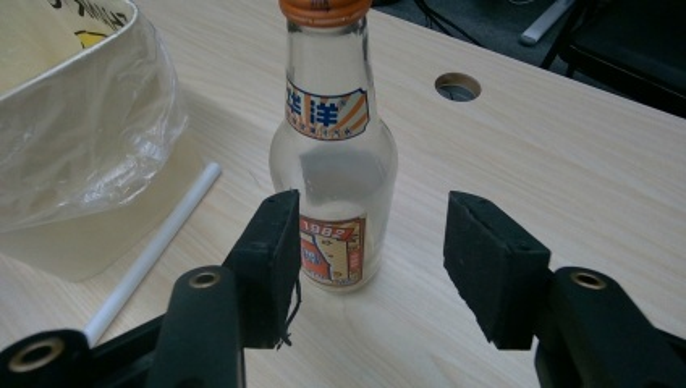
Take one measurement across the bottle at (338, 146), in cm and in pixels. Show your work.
True span ≈ 5.7 cm
Endpoints: (271, 146), (395, 146)
Span in pixels = 395 - 271 = 124 px
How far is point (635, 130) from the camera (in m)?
0.340
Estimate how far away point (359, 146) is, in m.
0.141
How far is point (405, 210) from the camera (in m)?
0.292
